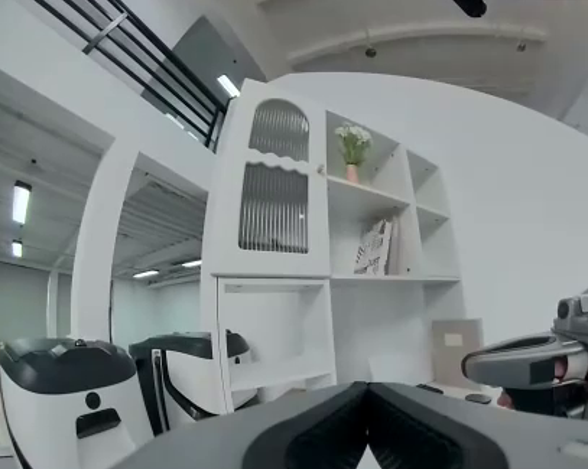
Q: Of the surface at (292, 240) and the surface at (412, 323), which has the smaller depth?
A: the surface at (292, 240)
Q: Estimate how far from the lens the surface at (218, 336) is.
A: approx. 458 mm
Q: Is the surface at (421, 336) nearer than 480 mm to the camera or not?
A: no
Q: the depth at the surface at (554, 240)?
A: approx. 506 mm
